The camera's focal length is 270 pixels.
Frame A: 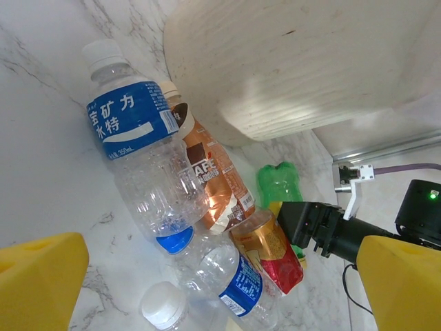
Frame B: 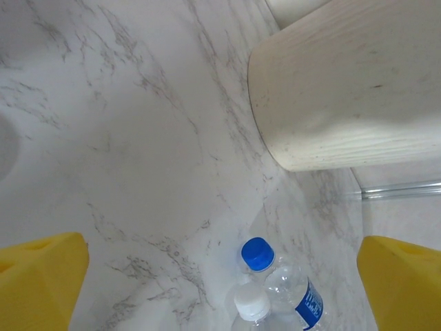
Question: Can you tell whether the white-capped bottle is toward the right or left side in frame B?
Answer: right

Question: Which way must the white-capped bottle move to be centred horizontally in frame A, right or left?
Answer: right

